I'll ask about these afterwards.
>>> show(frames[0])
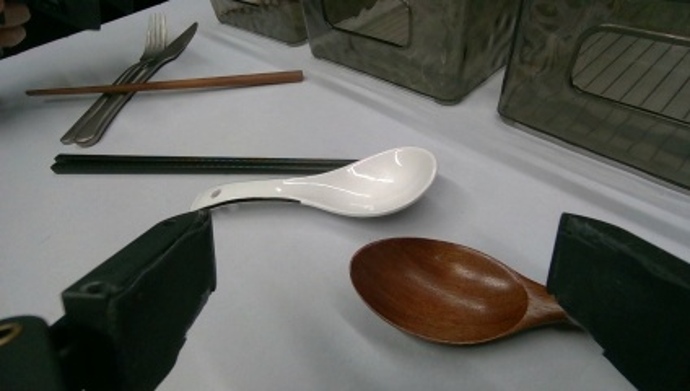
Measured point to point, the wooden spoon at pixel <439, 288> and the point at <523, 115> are 12.2 centimeters apart.
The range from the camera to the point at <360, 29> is 32.8 centimeters.
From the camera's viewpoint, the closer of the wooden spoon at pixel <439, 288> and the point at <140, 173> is the wooden spoon at pixel <439, 288>.
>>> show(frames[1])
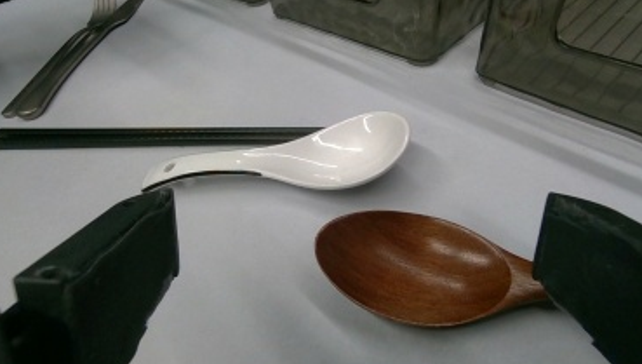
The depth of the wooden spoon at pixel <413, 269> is 13.0 centimeters.
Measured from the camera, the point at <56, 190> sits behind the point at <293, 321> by 6.9 centimeters.
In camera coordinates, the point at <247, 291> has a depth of 14.5 centimeters.
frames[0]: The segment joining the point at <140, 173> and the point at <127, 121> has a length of 8.1 centimeters.
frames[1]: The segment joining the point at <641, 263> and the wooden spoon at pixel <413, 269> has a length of 7.4 centimeters.
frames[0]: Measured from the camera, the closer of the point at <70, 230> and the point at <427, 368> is the point at <427, 368>.
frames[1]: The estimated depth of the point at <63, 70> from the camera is 29.1 centimeters.
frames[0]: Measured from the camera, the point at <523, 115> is 19.8 centimeters away.
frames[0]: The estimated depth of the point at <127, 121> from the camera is 28.3 centimeters.
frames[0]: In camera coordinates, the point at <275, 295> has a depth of 15.3 centimeters.
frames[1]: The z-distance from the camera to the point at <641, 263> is 6.1 centimeters.
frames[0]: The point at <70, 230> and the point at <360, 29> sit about 27.6 centimeters from each other.
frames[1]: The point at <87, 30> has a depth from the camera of 33.6 centimeters.
